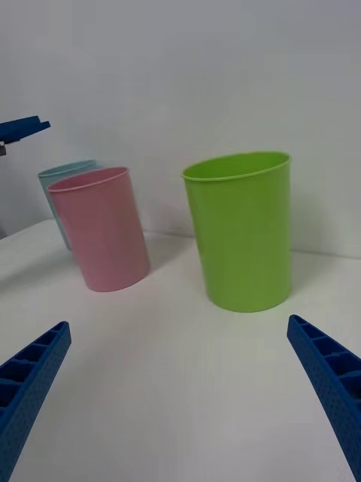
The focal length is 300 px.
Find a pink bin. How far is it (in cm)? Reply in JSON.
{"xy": [102, 230], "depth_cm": 53.8}
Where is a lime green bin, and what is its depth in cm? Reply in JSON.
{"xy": [241, 230], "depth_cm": 38.8}
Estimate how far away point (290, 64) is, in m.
0.429
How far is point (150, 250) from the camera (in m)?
0.751
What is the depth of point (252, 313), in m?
0.457
